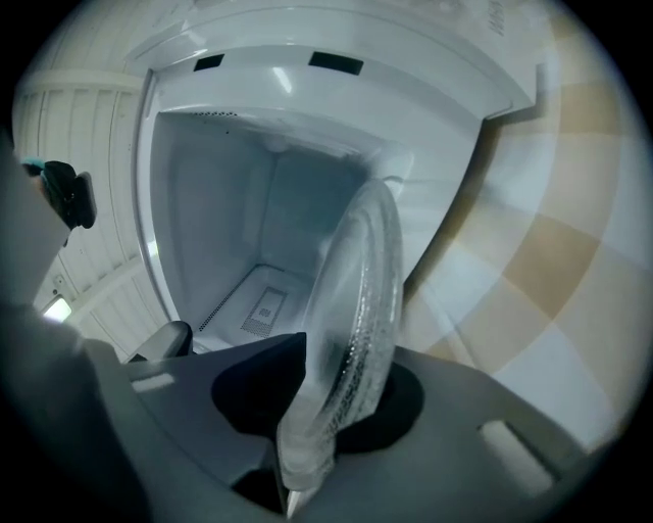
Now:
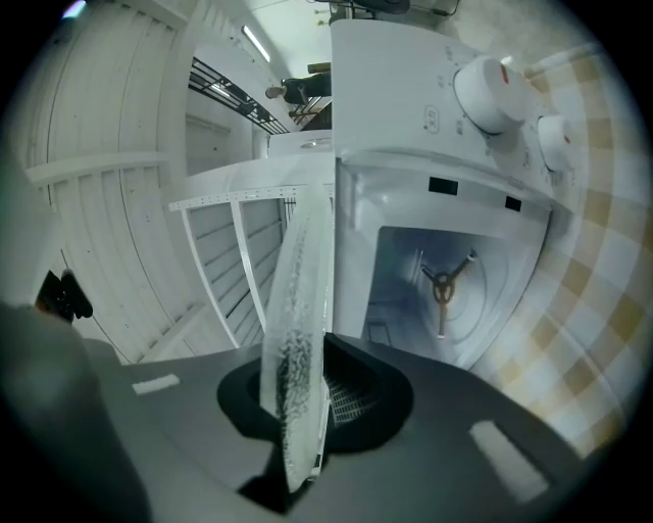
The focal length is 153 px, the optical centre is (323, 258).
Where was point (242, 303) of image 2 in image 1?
hidden
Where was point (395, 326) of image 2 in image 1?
[294, 300]
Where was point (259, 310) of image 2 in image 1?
hidden
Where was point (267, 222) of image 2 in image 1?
hidden
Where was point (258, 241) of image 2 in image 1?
hidden
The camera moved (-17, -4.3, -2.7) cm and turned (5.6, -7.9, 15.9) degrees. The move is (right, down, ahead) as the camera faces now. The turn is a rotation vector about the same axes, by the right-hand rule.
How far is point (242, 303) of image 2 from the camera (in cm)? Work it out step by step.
Match in image 1: hidden, so can't triangulate
Estimated depth ≈ 138.5 cm
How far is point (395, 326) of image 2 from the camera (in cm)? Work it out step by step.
Match in image 1: (294, 300)
Lens distortion: too large to triangulate
Estimated depth ≈ 36.3 cm
